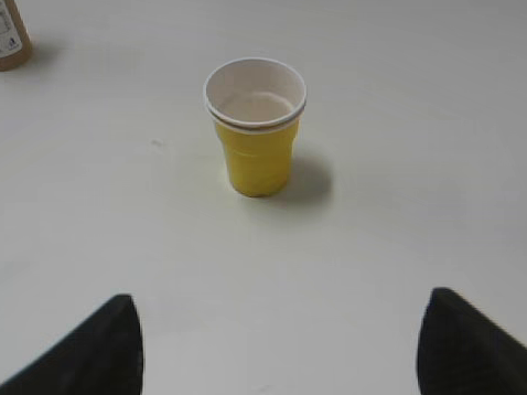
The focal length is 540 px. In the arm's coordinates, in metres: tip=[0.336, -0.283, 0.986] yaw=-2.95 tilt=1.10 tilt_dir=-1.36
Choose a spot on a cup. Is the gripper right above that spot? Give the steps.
Cup: at (254, 95)
Spot straight below the gripper: below the image
Offset right in the image ≈ -0.022 m
Offset up in the image ≈ 0.268 m
Image right, in the arm's axes = (cos(yaw), sin(yaw)) = (cos(-2.95), sin(-2.95)) = (-0.982, -0.190)
Image up, in the arm's axes = (-sin(yaw), cos(yaw)) = (0.190, -0.982)
Move = offset right × image right + offset up × image up = -0.022 × (-0.982, -0.190) + 0.268 × (0.190, -0.982) = (0.073, -0.259) m
Goal = tip + move = (0.336, -0.283) + (0.073, -0.259) = (0.409, -0.542) m
Length of the move = √(0.073² + (-0.259)²) = 0.269 m
Lined up (within 0.02 m)? 0.269 ≥ 0.02, so no
